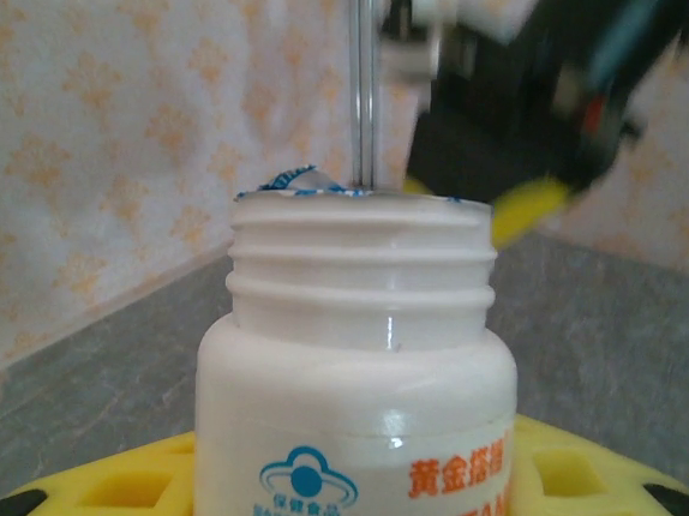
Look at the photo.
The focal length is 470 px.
- pixel <199, 217> or pixel <118, 358> in front: pixel <118, 358>
- deeper of pixel <683, 262> and pixel <105, 417>: pixel <683, 262>
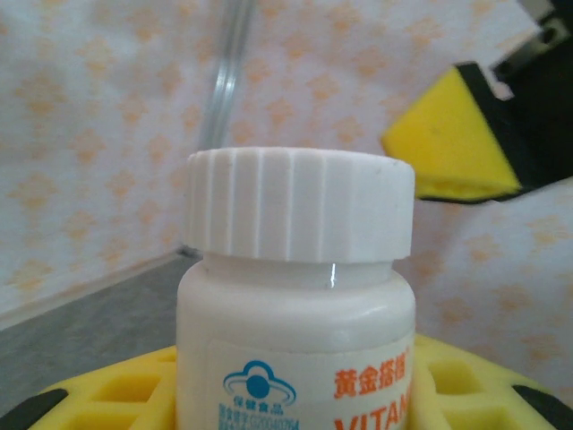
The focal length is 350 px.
- pixel <461, 373> or pixel <157, 63> in front: pixel <461, 373>
- deeper of pixel <511, 215> and pixel <544, 159>: pixel <511, 215>
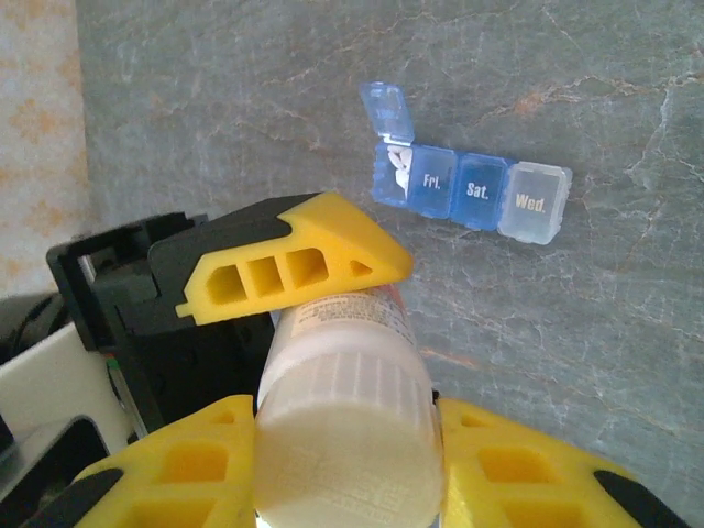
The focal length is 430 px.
- pixel <13, 369> or pixel <477, 102> in front: pixel <13, 369>
- deeper of pixel <431, 199> and pixel <410, 297>: pixel <410, 297>
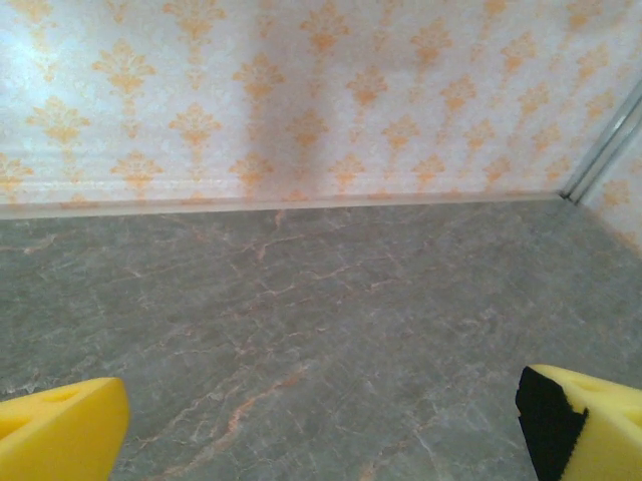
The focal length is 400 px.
- pixel <300, 168> or pixel <209, 21> in front: pixel <209, 21>
- deeper of pixel <162, 228> and pixel <48, 272>: pixel <162, 228>
